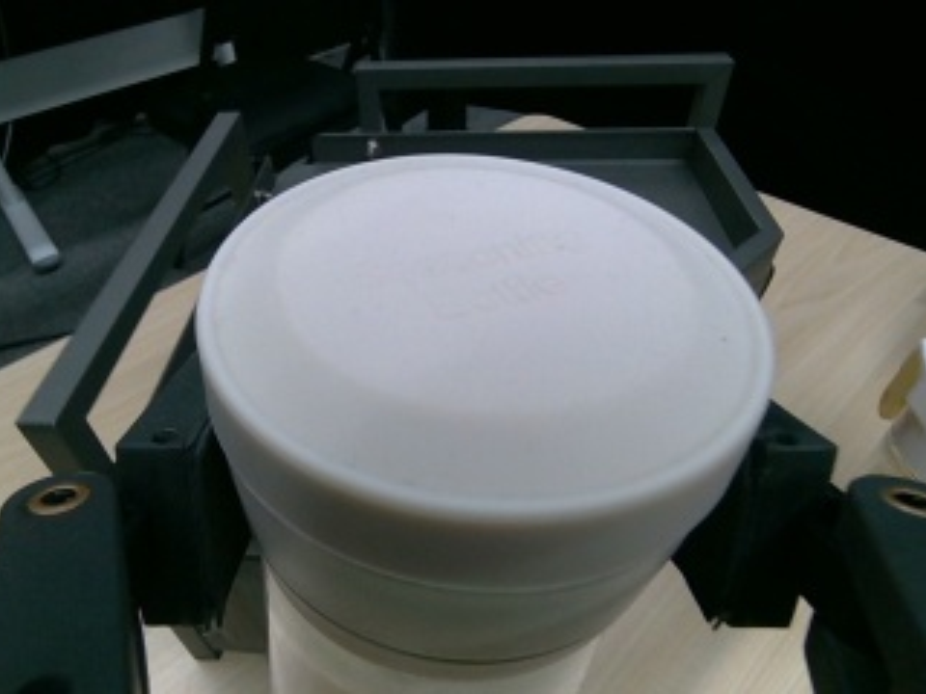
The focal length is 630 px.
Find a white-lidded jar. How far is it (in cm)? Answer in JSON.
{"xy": [487, 351], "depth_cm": 6.4}
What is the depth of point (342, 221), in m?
0.079
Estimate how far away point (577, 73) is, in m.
0.337
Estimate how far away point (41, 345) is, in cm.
158.0
